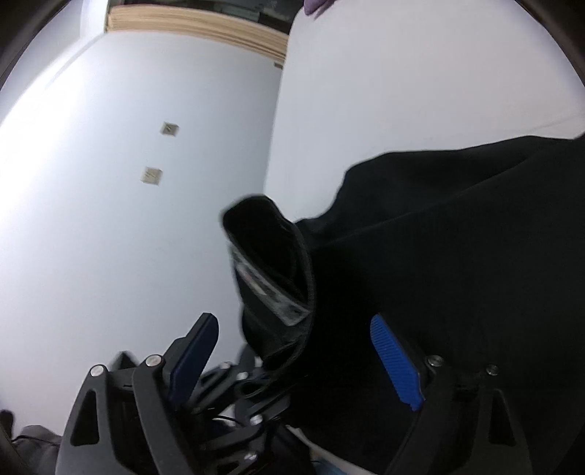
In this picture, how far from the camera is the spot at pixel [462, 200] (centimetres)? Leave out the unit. 10.0
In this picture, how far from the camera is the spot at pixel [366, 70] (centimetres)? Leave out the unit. 21.2
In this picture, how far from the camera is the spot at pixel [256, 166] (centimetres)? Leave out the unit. 130.5
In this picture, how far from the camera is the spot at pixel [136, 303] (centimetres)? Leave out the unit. 87.3
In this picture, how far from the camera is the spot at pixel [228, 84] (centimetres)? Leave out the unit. 127.1
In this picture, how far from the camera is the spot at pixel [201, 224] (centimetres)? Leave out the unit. 107.6
